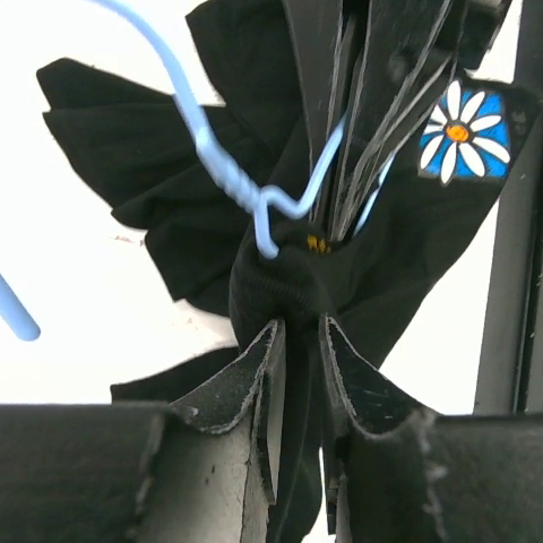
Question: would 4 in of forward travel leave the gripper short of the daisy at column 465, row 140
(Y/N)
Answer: Y

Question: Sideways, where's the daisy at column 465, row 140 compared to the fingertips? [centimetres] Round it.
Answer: right 13 cm

